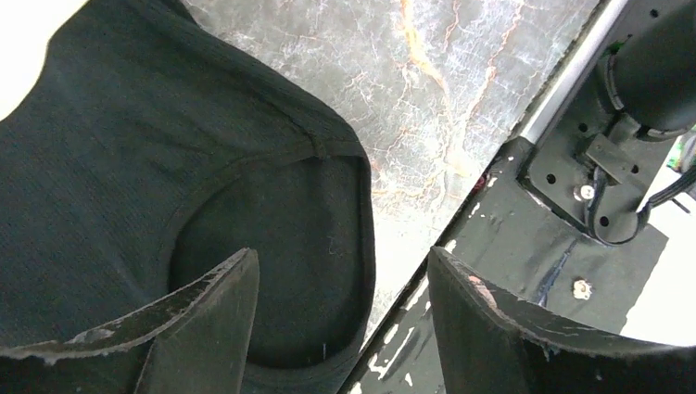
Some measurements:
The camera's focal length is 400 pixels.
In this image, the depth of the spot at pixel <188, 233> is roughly 19 cm.
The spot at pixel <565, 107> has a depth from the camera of 24 cm.
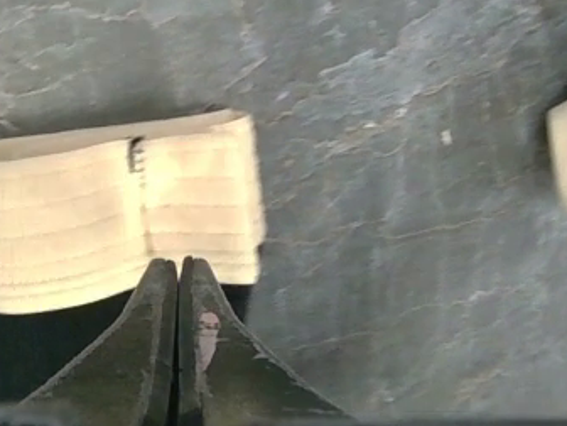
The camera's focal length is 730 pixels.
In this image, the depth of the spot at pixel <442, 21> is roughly 24 cm.
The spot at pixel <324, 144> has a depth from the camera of 22 cm.
